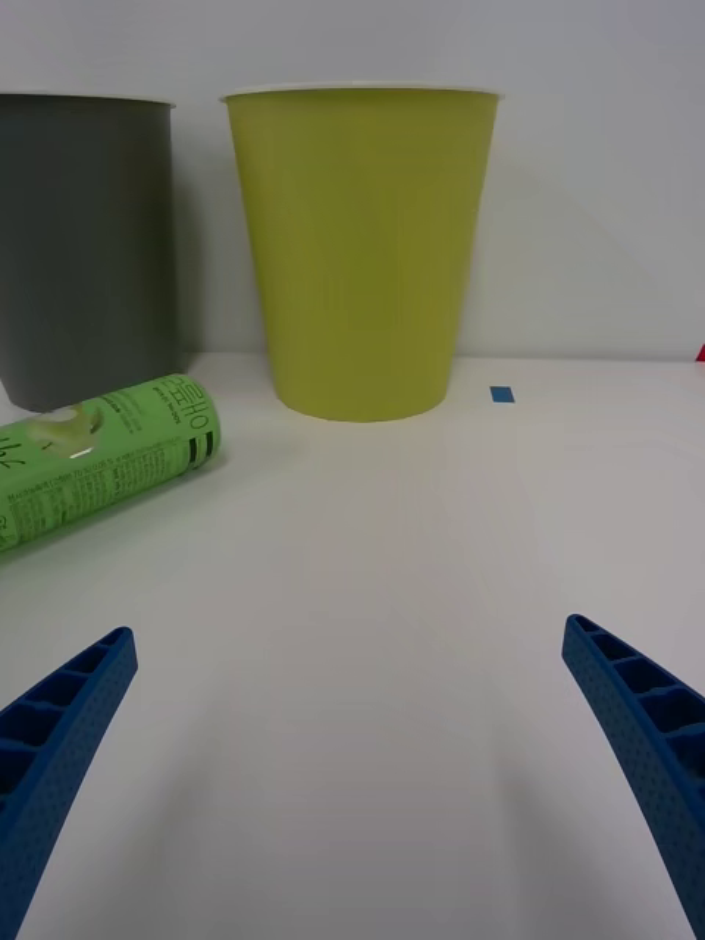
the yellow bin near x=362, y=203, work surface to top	8.8 inches.
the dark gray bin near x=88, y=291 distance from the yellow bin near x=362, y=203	8.7 inches.
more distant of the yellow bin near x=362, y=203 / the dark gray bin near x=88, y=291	The dark gray bin.
